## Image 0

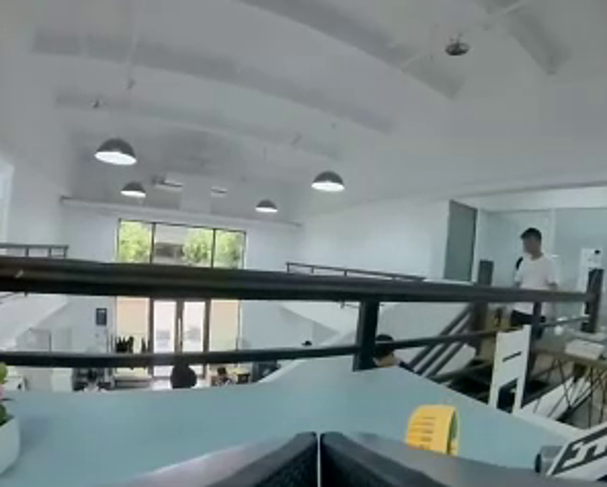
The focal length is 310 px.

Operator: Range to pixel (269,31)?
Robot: 11.0 feet.
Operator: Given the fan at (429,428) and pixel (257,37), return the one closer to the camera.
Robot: The fan at (429,428).
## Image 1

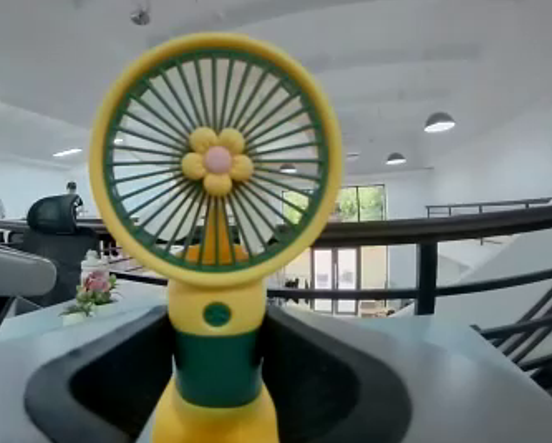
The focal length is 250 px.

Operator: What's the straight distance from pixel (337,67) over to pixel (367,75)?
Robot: 2.3 feet.
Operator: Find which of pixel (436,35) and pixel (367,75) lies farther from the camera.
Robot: Pixel (367,75).
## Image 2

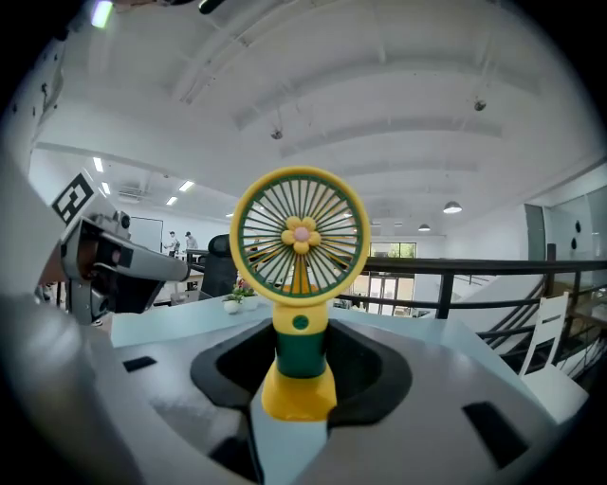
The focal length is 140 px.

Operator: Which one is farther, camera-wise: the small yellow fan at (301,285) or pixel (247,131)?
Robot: Pixel (247,131).
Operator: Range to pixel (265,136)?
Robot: 8.6 feet.
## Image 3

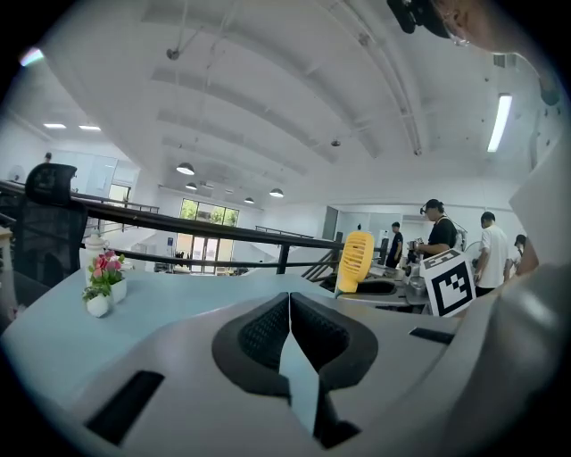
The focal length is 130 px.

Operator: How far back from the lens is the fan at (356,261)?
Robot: 0.6 feet.
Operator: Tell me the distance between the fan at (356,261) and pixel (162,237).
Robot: 25.6 feet.
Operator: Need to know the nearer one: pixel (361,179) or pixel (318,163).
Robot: Pixel (361,179).
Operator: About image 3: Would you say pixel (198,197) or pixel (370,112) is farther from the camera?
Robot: Pixel (198,197).
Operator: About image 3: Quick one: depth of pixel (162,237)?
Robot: 16.9 feet.
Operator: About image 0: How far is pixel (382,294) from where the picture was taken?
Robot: 3.3 feet.
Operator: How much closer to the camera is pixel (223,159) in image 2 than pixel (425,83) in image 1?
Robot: 6.5 feet.
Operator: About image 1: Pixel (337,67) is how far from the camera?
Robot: 12.8 feet.
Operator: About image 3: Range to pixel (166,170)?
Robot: 15.0 feet.
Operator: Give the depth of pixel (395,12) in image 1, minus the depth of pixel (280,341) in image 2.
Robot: 8.8 feet.
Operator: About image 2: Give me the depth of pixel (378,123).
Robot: 7.2 feet.
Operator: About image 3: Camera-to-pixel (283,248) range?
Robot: 3.3 feet.
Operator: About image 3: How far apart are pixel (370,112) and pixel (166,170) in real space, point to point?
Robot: 24.4 feet.
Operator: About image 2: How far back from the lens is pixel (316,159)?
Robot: 11.8 feet.
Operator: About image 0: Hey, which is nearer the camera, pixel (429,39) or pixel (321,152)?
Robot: Pixel (429,39).
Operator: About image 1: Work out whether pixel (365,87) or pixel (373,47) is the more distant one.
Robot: Pixel (365,87).
